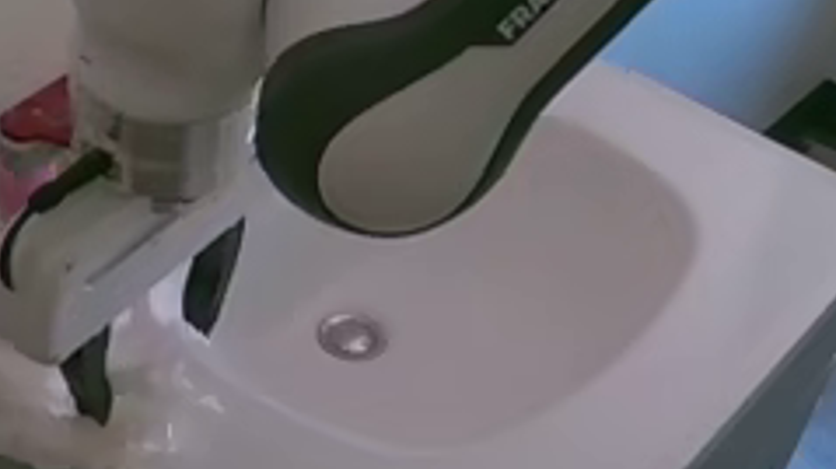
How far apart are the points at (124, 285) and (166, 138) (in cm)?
9.5
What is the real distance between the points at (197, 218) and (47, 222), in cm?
10.6
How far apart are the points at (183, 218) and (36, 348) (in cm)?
10.0
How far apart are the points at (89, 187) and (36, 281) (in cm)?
4.9
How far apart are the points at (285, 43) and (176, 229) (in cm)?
17.0
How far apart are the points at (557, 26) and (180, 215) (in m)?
0.255
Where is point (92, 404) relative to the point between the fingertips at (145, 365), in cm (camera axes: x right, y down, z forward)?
-2.1, 2.0, -4.2
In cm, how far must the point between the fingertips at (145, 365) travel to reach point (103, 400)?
5.4
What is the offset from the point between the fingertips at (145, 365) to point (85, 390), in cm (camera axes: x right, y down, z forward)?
-2.2, 1.2, -5.0
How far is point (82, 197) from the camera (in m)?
0.628
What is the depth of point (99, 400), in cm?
74.2
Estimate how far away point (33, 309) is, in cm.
63.3
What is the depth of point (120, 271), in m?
0.666
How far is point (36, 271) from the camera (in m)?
0.620
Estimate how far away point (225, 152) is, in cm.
63.4
